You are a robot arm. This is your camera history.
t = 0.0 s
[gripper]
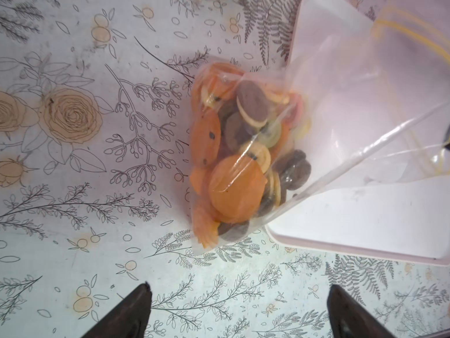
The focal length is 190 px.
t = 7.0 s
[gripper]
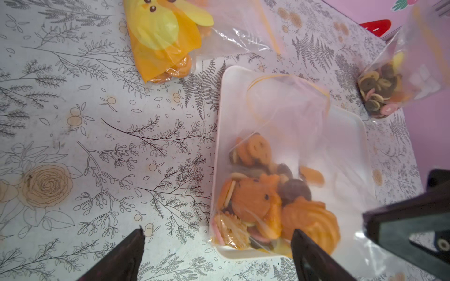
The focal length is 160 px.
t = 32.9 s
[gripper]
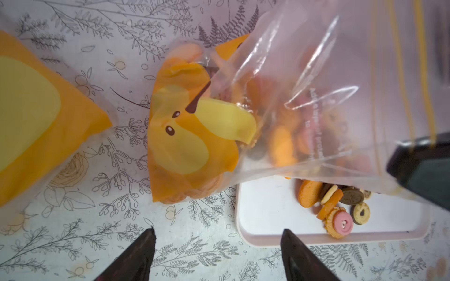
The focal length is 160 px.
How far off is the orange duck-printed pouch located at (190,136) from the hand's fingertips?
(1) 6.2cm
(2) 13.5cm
(1) 6.2cm

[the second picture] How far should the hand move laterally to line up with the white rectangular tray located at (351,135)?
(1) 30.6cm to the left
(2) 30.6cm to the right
(2) 30.6cm to the right

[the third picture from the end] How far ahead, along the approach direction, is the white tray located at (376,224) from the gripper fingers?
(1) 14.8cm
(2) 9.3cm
(1) 14.8cm

